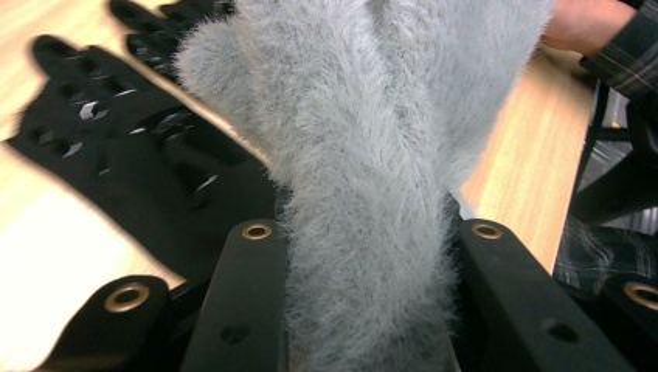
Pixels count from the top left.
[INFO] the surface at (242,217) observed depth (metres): 0.228
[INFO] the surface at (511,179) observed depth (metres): 0.306
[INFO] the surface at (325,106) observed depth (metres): 0.078
